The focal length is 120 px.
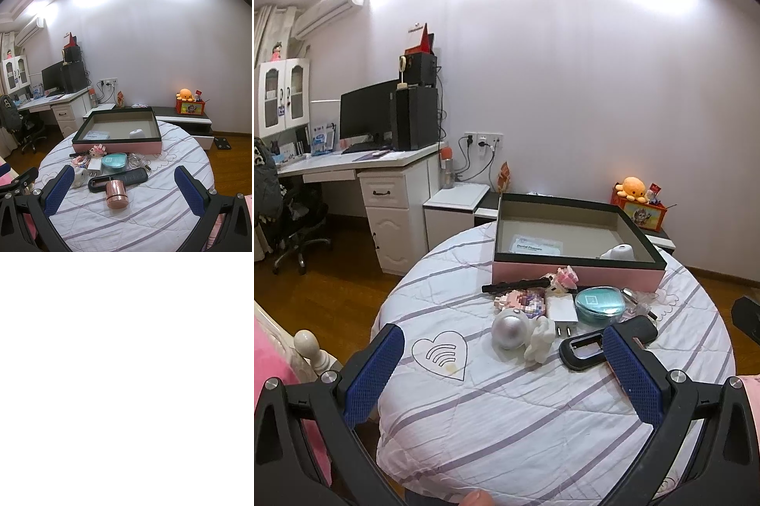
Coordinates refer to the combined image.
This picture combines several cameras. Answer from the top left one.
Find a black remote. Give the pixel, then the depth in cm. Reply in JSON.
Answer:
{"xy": [126, 178], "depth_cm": 27.5}

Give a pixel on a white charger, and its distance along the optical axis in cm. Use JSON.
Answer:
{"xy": [94, 165], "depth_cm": 31.4}

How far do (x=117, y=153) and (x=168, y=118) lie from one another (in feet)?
3.293

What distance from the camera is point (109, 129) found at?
49.9 cm

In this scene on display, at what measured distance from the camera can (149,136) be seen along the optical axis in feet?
1.402

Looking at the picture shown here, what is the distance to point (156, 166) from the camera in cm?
31.0

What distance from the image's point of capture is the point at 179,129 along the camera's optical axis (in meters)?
0.451

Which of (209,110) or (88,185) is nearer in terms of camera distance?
(88,185)

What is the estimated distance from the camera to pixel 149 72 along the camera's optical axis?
52.22 inches

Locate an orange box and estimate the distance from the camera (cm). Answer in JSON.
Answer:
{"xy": [190, 107], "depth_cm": 120.1}

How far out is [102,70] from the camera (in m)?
1.434

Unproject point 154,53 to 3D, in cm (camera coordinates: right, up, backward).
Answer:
(33.9, 86.3, -119.1)

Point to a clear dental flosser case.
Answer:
(98, 135)

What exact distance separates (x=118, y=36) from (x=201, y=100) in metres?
1.257

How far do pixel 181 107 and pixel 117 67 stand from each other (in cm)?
89.8

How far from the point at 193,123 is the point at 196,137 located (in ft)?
0.528

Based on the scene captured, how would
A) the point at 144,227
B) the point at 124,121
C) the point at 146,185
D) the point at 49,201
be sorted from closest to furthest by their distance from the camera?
1. the point at 49,201
2. the point at 144,227
3. the point at 146,185
4. the point at 124,121

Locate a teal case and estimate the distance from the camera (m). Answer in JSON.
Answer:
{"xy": [113, 161], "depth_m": 0.309}

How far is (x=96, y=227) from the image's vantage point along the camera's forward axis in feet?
0.563

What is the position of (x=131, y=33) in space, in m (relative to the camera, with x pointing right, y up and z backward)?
(0.069, 1.109, -1.116)

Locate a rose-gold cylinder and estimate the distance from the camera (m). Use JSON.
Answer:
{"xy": [116, 194], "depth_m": 0.211}

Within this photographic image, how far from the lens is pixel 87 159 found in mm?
330

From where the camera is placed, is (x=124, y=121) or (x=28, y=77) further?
(x=28, y=77)
